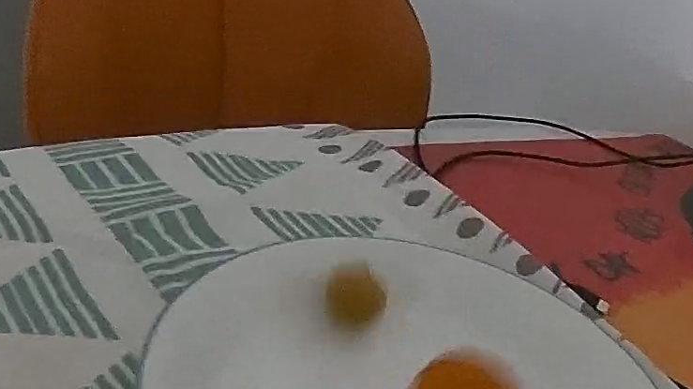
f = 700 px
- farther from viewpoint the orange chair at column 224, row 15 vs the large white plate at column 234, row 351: The orange chair.
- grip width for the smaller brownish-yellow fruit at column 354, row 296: 1.2 inches.
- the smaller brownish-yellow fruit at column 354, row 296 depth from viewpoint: 12.1 inches.
